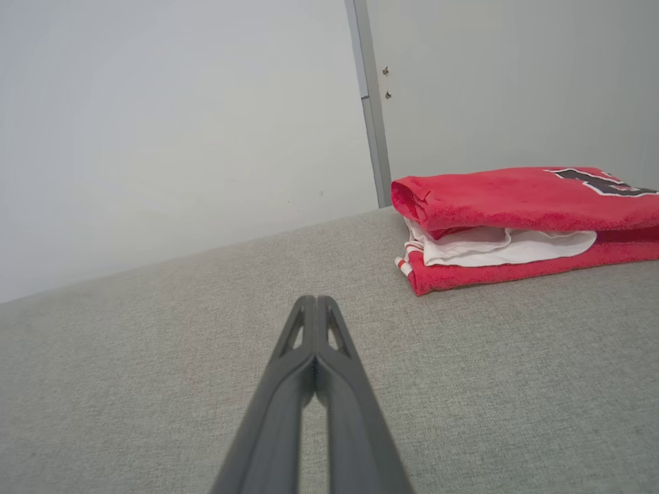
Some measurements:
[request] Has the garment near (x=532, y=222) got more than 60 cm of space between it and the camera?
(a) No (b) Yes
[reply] (a) No
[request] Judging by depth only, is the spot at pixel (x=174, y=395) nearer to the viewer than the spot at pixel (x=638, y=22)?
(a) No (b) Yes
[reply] (b) Yes
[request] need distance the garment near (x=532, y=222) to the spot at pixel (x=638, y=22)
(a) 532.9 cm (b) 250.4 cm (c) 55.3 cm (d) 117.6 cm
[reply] (c) 55.3 cm
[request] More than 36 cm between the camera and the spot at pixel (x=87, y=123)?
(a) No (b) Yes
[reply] (b) Yes
